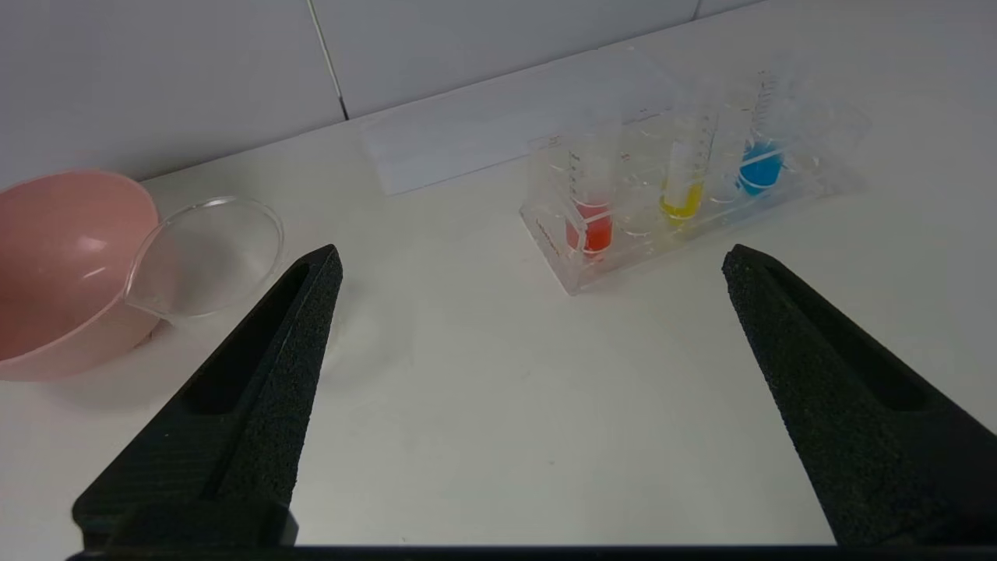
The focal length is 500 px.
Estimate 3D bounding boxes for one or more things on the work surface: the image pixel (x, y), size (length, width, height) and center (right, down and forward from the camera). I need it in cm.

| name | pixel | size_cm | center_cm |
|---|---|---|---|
| clear glass beaker | [211, 256] | [7.6, 6.1, 10.3] | [-16.3, 1.2, 31.2] |

